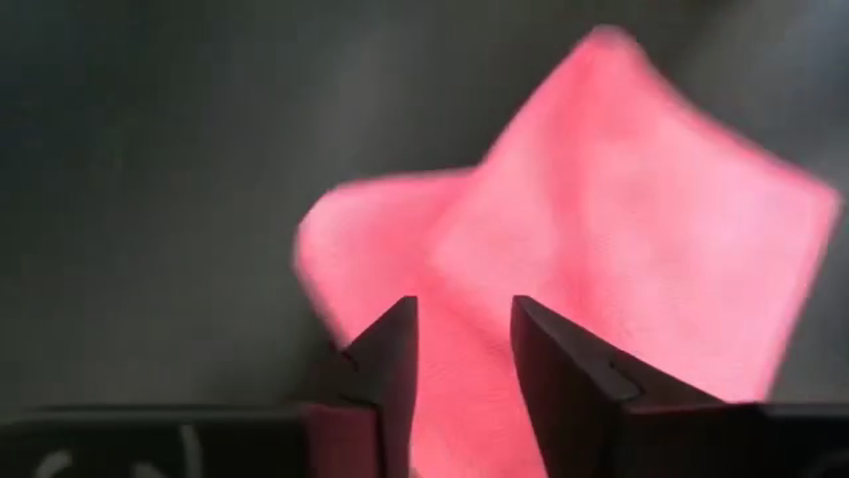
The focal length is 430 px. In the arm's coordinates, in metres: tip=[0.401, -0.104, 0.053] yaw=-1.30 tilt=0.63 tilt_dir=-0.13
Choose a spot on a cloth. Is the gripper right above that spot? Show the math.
Cloth: pixel (626, 217)
Where the gripper would land: (420, 325)
Gap right in the image ≈ 0.085 m
Gap up in the image ≈ 0.044 m
Image right, in the arm's axes = (cos(yaw), sin(yaw)) = (cos(-1.30), sin(-1.30)) = (0.267, -0.964)
Image up, in the arm's axes = (-sin(yaw), cos(yaw)) = (0.964, 0.267)
Move = gap right × image right + gap up × image up = 0.085 × (0.267, -0.964) + 0.044 × (0.964, 0.267) = (0.065, -0.070) m
New position = tip + move = (0.401, -0.104) + (0.065, -0.070) = (0.466, -0.174) m
Distance to move = √(0.065² + (-0.070)²) = 0.096 m
Lined up (within 0.02 m)? 0.096 ≥ 0.02, so no
